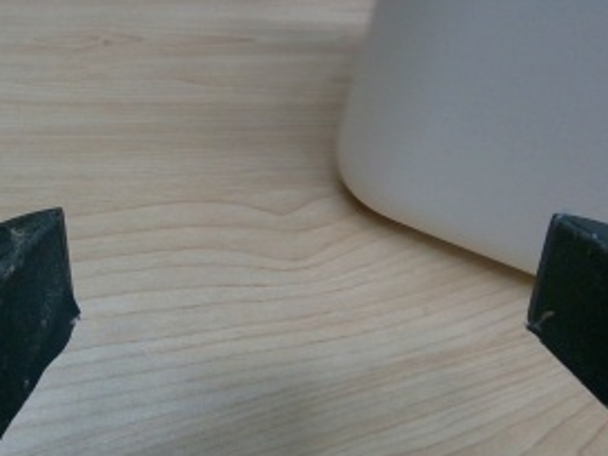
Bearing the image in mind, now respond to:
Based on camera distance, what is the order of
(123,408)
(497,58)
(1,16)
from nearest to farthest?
(123,408) < (497,58) < (1,16)

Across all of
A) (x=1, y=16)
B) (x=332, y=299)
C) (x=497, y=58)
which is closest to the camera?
(x=497, y=58)

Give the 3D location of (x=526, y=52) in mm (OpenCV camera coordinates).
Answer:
(67, -53, 151)

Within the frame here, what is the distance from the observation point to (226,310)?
0.534 feet

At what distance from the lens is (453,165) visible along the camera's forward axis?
0.591ft

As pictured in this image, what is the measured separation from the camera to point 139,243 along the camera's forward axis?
17.4cm

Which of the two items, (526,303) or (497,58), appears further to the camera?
(526,303)

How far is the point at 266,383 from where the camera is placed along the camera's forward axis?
0.484ft

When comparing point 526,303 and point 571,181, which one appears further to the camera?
point 526,303

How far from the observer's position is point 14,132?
20.3cm

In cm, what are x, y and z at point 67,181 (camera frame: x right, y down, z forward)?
(-9.7, -1.9, 18.9)

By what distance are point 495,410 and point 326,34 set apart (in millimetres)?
269

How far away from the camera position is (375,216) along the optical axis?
213 millimetres

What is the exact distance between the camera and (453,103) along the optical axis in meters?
0.170

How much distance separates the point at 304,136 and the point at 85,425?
0.540 ft

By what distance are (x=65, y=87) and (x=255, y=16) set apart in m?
0.159

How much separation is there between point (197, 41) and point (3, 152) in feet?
0.483

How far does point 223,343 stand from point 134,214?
66 mm

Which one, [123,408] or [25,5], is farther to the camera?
[25,5]

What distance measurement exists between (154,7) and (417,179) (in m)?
0.238

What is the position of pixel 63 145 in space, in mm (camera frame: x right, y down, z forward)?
(-107, -36, 203)

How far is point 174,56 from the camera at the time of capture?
277 mm

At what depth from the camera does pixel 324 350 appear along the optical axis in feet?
0.526
